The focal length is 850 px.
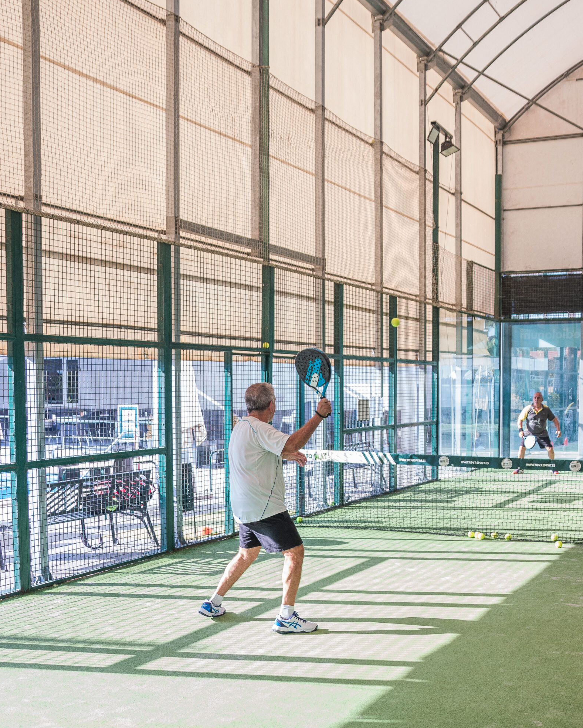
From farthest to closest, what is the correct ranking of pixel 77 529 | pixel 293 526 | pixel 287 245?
1. pixel 287 245
2. pixel 77 529
3. pixel 293 526

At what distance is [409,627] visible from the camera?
5.70 m

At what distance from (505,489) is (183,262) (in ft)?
22.0

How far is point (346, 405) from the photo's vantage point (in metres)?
11.5

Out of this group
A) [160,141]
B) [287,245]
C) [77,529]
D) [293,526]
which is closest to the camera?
[293,526]

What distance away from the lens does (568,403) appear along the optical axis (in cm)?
1746

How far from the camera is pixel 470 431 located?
16515mm

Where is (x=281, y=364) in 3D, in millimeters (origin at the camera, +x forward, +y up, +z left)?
(10226, -4, 116)

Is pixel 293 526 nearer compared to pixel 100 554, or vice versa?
pixel 293 526

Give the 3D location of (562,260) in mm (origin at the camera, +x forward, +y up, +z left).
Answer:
(17715, 2150, -5620)

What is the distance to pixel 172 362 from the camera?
8.24 m

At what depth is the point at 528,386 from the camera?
58.7ft

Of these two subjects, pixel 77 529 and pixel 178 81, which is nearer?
pixel 77 529

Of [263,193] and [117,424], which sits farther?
[263,193]

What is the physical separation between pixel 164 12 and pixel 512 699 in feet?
23.7

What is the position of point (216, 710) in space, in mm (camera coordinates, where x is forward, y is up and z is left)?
(4239, -1729, 374)

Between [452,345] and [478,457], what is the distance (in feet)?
21.3

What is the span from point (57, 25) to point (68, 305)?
2.44m

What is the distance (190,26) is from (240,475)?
5.63 metres

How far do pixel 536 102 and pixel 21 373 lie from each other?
1468cm

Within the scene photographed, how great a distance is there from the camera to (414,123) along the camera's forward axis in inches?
570

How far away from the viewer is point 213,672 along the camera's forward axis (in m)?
4.79

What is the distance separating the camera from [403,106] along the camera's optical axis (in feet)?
46.3
